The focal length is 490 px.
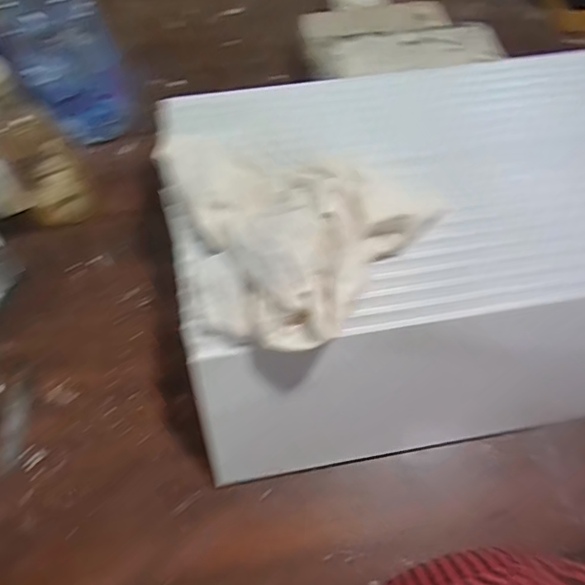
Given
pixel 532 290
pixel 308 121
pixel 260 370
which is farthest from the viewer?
pixel 308 121

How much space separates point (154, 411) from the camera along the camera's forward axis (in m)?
0.512

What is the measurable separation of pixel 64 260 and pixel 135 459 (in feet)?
0.851

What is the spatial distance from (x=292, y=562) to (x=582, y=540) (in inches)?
11.14

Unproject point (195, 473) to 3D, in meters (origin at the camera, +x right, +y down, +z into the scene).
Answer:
(-0.097, 0.181, 0.487)

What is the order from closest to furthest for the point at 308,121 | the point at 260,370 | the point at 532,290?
the point at 260,370 → the point at 532,290 → the point at 308,121

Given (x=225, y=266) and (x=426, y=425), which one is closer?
(x=225, y=266)

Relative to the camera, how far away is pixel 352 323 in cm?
43.5

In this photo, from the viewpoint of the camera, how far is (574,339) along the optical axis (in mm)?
500

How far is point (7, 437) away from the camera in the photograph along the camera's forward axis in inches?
19.75

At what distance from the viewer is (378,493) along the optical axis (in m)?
0.490

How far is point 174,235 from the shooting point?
1.552 ft

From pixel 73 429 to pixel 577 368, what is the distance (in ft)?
1.740

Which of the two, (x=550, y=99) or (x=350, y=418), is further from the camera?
(x=550, y=99)

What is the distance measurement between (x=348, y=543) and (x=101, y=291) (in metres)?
0.385

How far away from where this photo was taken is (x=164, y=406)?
513 millimetres

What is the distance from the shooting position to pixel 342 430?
1.579 feet

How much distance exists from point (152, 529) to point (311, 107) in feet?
1.497

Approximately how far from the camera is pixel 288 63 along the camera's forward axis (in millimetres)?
749

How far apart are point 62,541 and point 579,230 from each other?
0.602 m

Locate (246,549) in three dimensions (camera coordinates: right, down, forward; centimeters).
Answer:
(-4.3, 24.4, 46.1)

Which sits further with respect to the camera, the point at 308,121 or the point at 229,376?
the point at 308,121

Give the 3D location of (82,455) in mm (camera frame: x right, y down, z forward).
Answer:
(-213, 165, 493)
